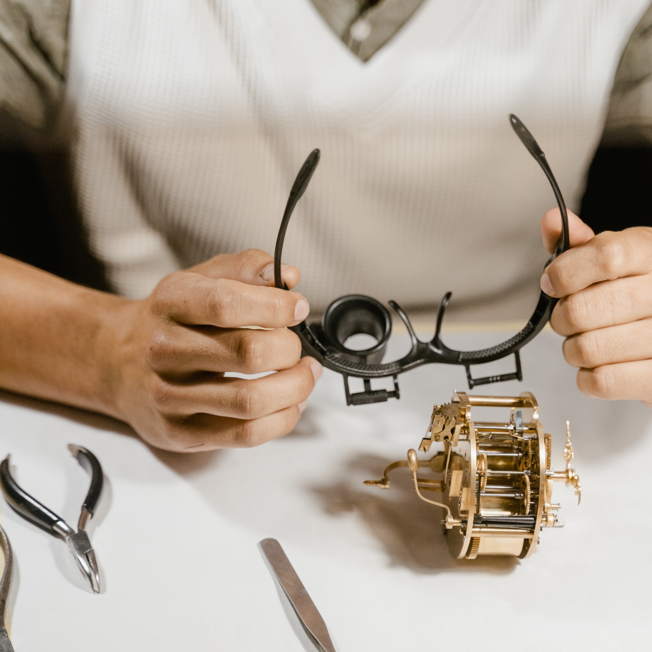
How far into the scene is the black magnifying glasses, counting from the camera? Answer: 45.9 cm
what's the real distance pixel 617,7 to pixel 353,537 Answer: 35.9 cm
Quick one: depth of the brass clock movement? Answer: 39.3 cm
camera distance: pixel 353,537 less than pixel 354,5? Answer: Yep
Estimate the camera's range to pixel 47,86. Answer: 54.3 cm
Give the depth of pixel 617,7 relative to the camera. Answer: 52.6 cm
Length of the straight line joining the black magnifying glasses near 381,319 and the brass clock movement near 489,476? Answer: 10.8 cm
